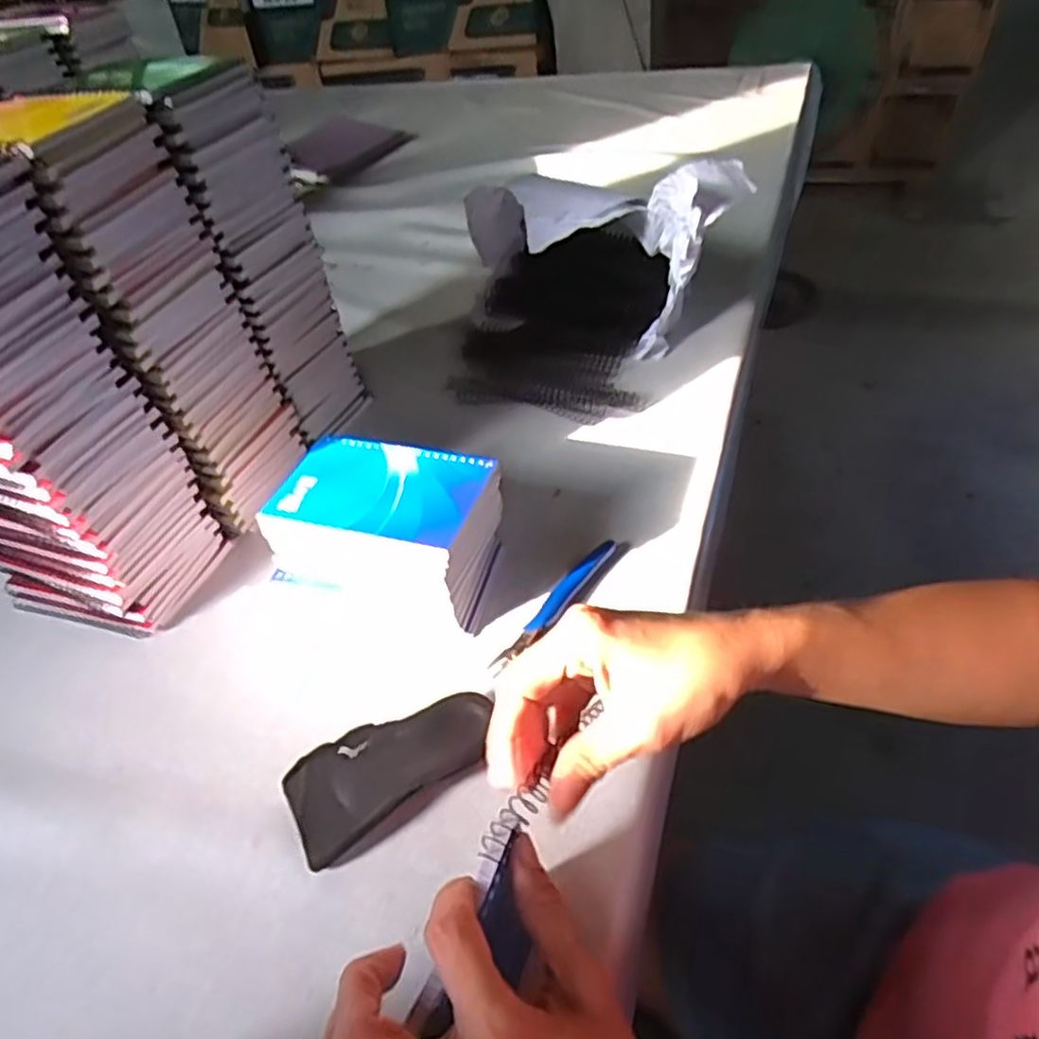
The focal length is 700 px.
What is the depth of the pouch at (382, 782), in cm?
38.9
